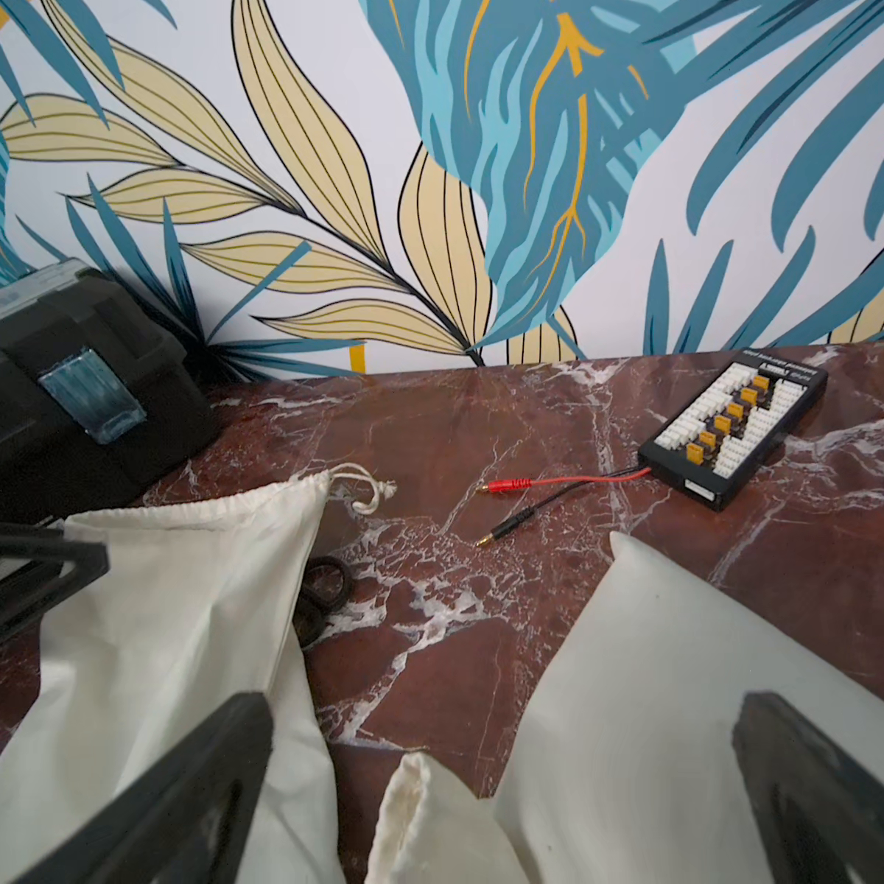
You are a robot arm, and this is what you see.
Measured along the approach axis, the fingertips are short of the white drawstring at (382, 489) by 30 centimeters.
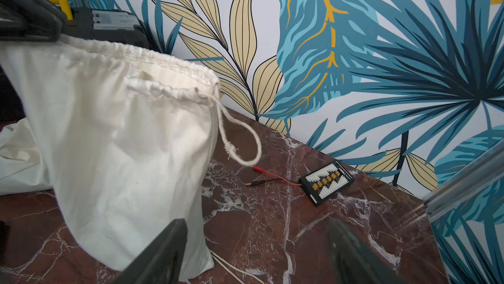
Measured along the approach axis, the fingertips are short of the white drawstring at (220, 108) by 7 centimeters.
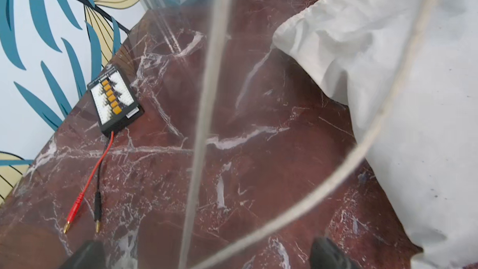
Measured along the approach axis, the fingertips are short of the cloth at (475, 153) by 7 centimeters.
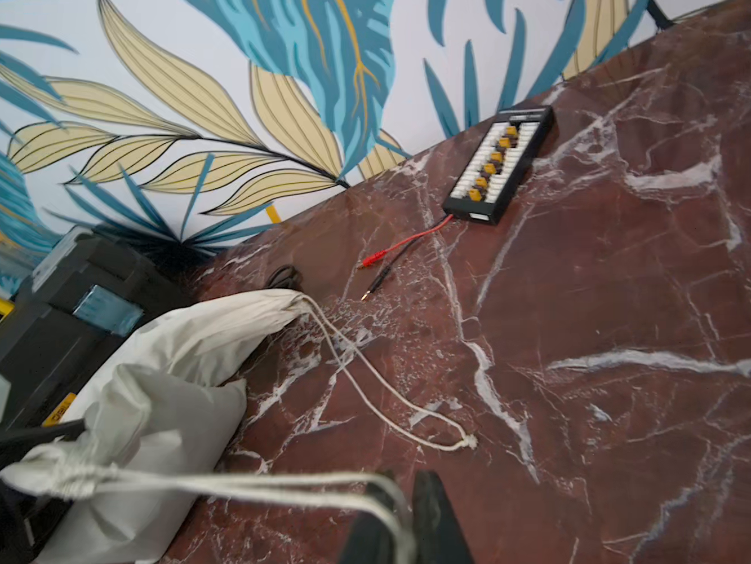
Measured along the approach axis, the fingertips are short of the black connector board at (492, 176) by 35 centimeters.
